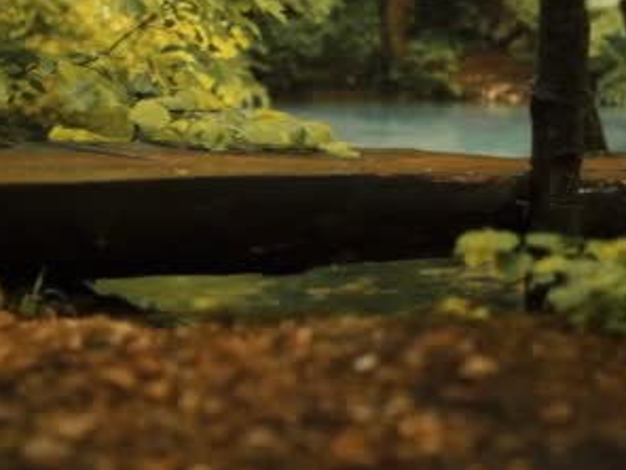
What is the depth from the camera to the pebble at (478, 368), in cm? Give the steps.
Opposite edges: (458, 367), (498, 367)
True span across the line of sight ≈ 8.9 cm
Span in pixels = 498 − 458 = 40 px
Focal length ≈ 1120 px
Distance = focal length × true span / span in pixels = 1120 × 8.9 / 40 = 249.2 cm
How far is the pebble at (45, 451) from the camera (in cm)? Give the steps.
Opposite edges: (21, 449), (71, 449)
True span across the line of sight ≈ 9.4 cm
Span in pixels = 71 − 21 = 50 px
Distance = focal length × true span / span in pixels = 1120 × 9.4 / 50 = 210.6 cm
